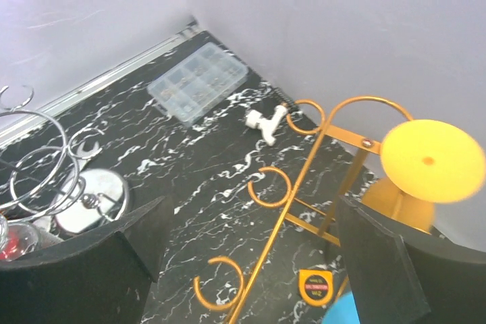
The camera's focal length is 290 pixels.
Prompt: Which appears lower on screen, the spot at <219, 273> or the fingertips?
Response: the spot at <219, 273>

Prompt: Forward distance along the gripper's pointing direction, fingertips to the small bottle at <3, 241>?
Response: roughly 5.1 centimeters

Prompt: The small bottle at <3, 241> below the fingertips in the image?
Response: yes

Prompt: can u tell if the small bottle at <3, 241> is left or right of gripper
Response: left

